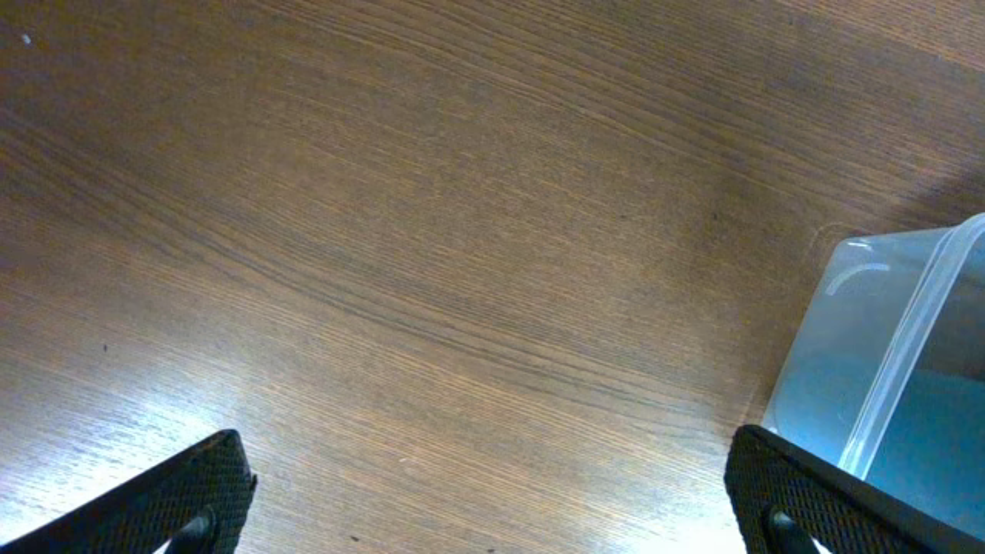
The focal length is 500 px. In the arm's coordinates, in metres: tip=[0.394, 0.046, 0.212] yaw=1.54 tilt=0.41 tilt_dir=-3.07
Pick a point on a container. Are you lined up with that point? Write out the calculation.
Container: at (878, 402)
Where the gripper would land: (505, 315)
Gap right in the picture ≈ 0.153 m
Gap up in the picture ≈ -0.019 m
Picture right, in the arm's axes = (cos(yaw), sin(yaw)) = (cos(1.54), sin(1.54)) = (0.031, 1.000)
Picture up, in the arm's axes = (-sin(yaw), cos(yaw)) = (-1.000, 0.031)
Move = gap right × picture right + gap up × picture up = 0.153 × (0.031, 1.000) + (-0.019) × (-1.000, 0.031) = (0.024, 0.152) m
Target = tip + move = (0.394, 0.046) + (0.024, 0.152) = (0.418, 0.198) m
Distance to move = √(0.024² + 0.152²) = 0.154 m
Lined up (within 0.02 m)? 0.154 ≥ 0.02, so no
